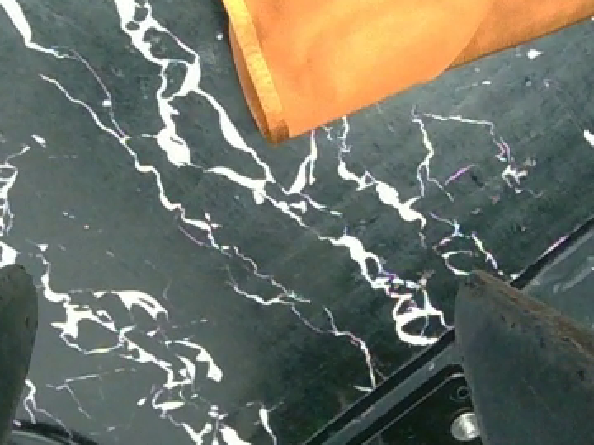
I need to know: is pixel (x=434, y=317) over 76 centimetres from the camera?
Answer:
no
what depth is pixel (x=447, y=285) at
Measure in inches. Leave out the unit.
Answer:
15.7
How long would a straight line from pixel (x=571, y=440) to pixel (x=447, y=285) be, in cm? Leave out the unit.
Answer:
30.5
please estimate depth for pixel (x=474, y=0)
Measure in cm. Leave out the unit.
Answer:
30.6
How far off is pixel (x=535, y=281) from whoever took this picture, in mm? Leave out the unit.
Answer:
408
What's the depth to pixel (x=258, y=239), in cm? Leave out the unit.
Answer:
37.0
